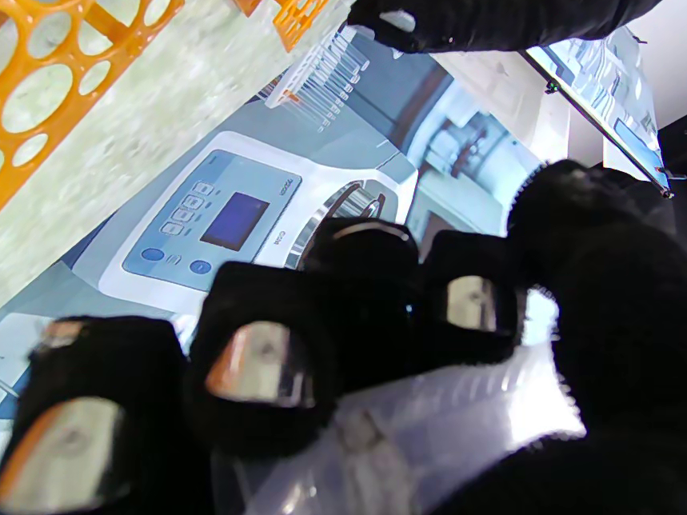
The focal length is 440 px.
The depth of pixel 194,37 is 34.2 cm.
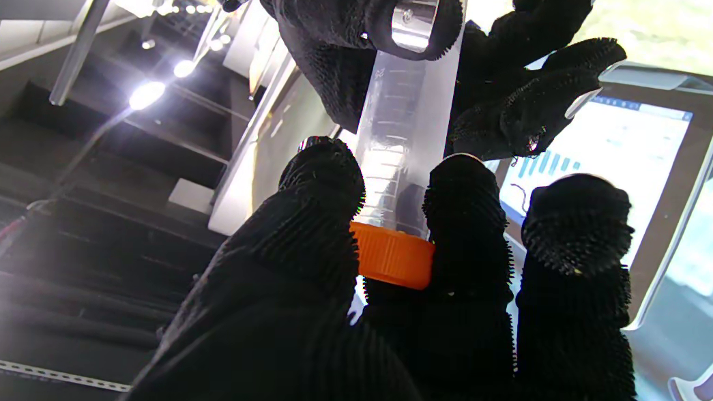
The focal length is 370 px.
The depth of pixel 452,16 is 11.0 cm.
